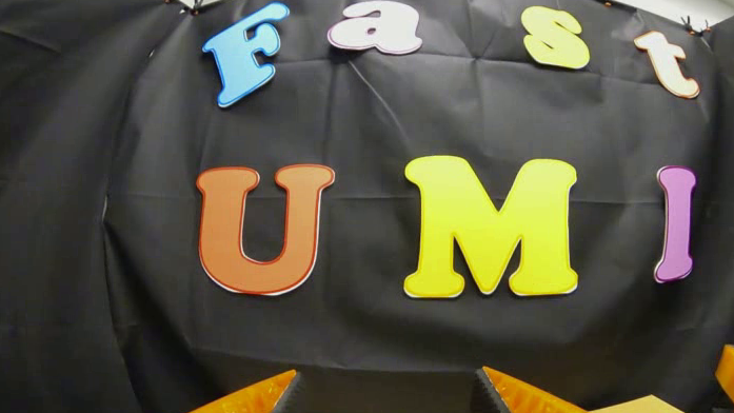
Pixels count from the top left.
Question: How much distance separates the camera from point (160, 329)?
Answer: 636 millimeters

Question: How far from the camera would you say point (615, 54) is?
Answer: 622 millimeters

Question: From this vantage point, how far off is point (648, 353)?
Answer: 467 millimeters

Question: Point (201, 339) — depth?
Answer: 626 millimeters

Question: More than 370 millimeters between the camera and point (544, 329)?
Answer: yes

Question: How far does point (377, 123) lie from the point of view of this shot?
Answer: 657 millimeters

